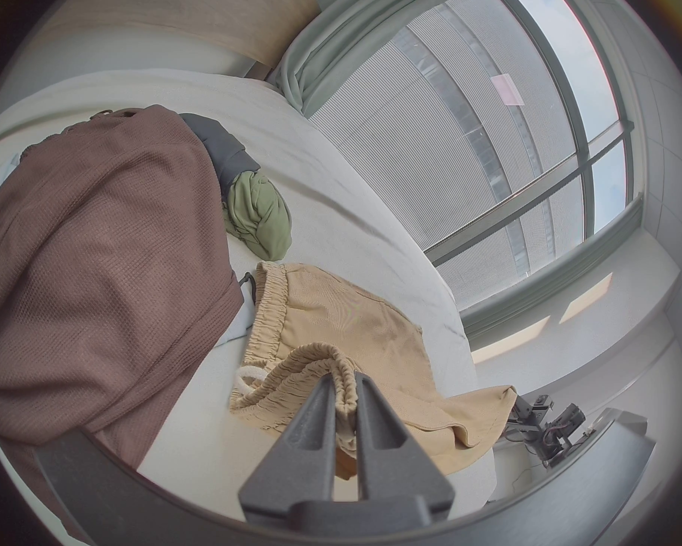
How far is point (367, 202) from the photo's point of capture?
0.725 meters

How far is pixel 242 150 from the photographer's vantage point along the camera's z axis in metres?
0.236

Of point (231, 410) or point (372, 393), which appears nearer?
point (372, 393)

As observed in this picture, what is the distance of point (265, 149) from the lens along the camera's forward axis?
0.371 metres

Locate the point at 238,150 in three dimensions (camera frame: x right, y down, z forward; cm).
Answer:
(-14.3, -17.0, 22.3)

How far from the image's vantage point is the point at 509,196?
3.572 ft

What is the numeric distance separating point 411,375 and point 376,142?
3.941 feet

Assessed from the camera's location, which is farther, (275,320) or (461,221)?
(461,221)

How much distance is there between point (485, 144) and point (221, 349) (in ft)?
5.105

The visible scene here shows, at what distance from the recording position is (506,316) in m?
1.556

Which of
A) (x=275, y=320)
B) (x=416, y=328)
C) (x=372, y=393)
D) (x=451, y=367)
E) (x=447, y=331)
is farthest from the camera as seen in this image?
(x=447, y=331)

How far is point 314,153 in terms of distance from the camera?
0.603 meters

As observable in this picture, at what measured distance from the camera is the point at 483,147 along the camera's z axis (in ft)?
3.036

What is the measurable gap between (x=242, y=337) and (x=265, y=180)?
0.698ft

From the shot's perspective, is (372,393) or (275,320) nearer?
(372,393)

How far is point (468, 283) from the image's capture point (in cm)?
152.2

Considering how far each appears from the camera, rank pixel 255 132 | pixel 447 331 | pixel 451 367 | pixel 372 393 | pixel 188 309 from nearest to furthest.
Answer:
pixel 372 393 → pixel 188 309 → pixel 255 132 → pixel 451 367 → pixel 447 331

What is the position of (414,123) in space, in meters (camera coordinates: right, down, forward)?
(0.432, -0.878, 0.919)

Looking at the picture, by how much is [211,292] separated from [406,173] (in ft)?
4.241

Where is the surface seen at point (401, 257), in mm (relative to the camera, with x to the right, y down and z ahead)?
(233, -59, 726)

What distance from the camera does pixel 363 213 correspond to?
1.989 feet

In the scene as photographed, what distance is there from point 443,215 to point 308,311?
1.403 m

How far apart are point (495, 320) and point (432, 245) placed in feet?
3.570
